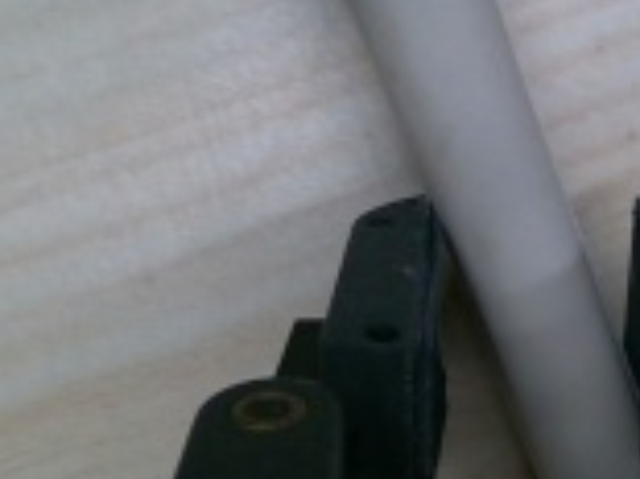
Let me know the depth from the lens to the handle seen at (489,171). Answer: I'd estimate 8.9 centimeters.
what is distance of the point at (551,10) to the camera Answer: Approximately 11.4 centimeters.
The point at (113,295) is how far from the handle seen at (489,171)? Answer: Around 5.4 centimeters, point to point.
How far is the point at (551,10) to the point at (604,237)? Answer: About 3.0 centimeters apart.
